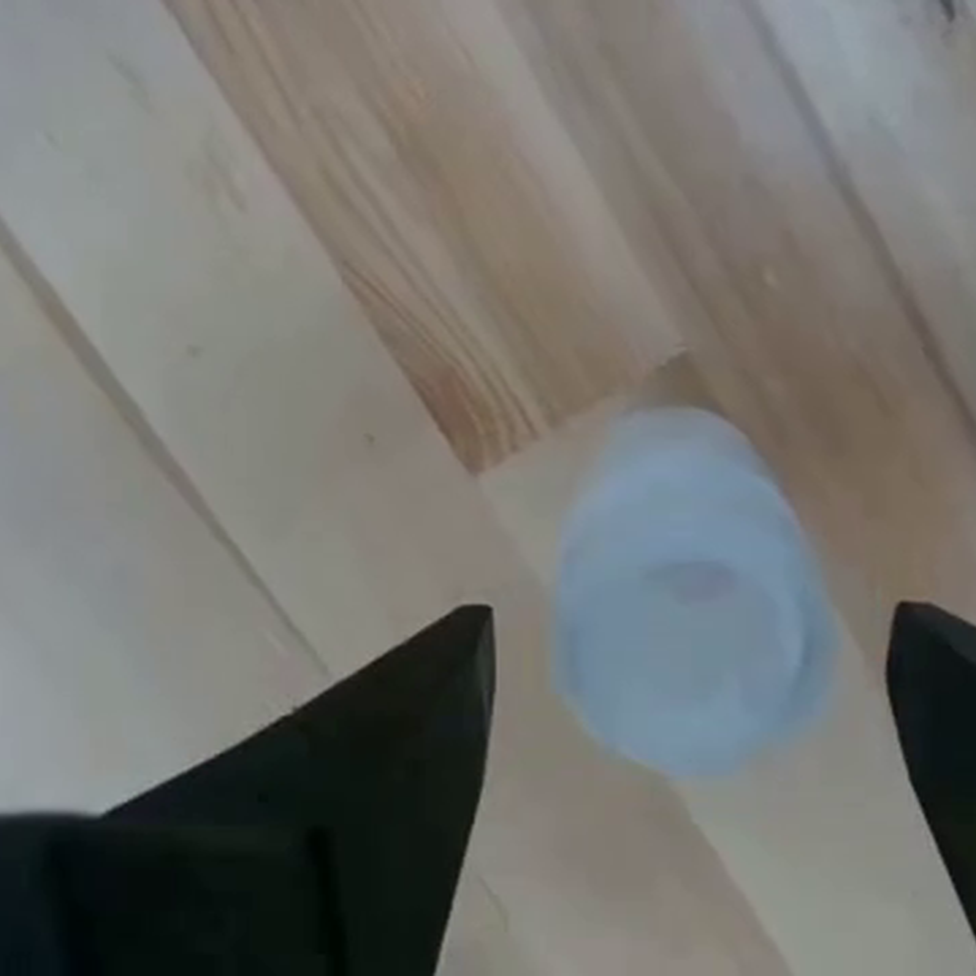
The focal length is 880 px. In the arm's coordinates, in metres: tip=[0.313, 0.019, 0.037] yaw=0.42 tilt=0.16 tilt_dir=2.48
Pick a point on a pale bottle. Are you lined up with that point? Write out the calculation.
Pale bottle: pixel (689, 592)
Spot straight below the gripper: (703, 646)
Offset right in the image ≈ -0.002 m
Offset up in the image ≈ 0.008 m
Image right, in the arm's axes = (cos(yaw), sin(yaw)) = (cos(0.42), sin(0.42)) = (0.913, 0.408)
Image up, in the arm's axes = (-sin(yaw), cos(yaw)) = (-0.408, 0.913)
Move = offset right * image right + offset up * image up = -0.002 * (0.913, 0.408) + 0.008 * (-0.408, 0.913) = (-0.005, 0.006) m
Target = tip + move = (0.313, 0.019) + (-0.005, 0.006) = (0.308, 0.025) m
Distance to move = sqrt((-0.005)^2 + 0.006^2) = 0.008 m
Lined up (within 0.02 m)? 0.008 < 0.02, so yes
